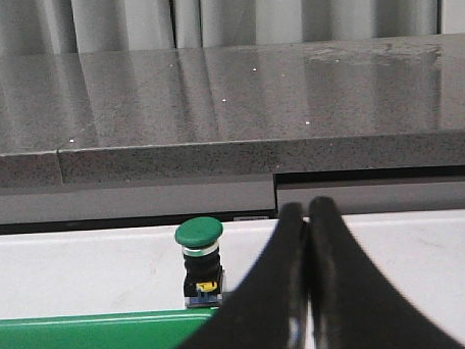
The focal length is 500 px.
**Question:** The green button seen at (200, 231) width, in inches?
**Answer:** 1.4 inches

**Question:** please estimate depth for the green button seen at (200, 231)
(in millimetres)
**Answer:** 403 millimetres

